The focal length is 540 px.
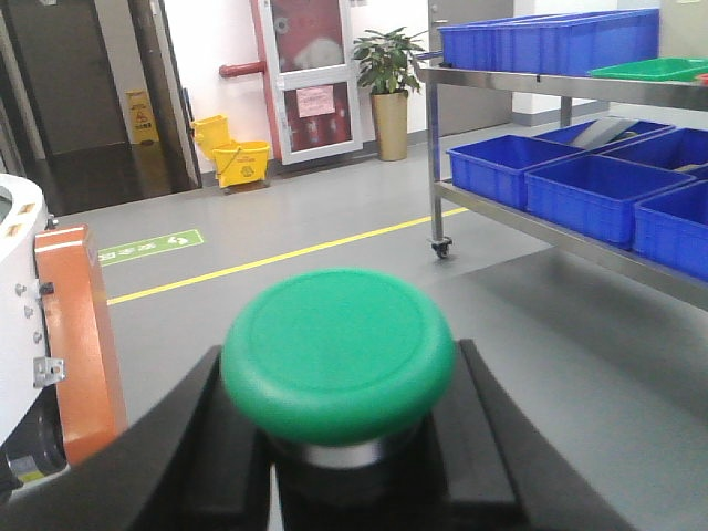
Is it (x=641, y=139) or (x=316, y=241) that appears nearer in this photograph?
(x=641, y=139)

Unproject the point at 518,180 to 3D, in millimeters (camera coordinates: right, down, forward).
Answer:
(641, -224, 1979)

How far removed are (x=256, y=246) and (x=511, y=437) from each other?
2983 millimetres

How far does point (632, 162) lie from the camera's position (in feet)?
6.278

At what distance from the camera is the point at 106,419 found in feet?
2.905

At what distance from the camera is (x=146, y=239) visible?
331.8cm

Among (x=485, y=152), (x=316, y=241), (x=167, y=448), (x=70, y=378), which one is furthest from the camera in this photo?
(x=316, y=241)

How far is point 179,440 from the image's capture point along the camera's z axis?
81 mm

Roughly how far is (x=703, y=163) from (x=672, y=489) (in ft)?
4.393

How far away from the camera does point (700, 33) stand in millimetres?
1608

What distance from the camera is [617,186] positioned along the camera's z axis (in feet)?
6.459

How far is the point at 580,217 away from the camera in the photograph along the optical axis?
1.757 meters

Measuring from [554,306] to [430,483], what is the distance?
85.89 inches

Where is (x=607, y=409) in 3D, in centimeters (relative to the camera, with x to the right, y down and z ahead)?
(75.5, 47.2, 156.0)

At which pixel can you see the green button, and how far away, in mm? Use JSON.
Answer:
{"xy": [336, 355], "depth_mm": 83}

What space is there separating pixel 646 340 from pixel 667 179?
0.532 meters

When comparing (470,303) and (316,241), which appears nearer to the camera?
(470,303)

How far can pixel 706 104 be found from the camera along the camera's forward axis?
1.250 metres
